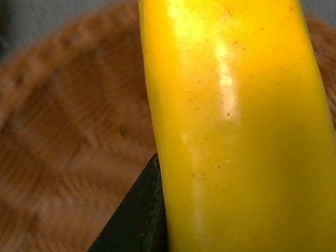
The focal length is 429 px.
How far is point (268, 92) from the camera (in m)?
0.07
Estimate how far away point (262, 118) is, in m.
0.07
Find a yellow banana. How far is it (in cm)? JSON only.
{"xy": [235, 114], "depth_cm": 7.4}
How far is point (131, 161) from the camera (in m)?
0.23
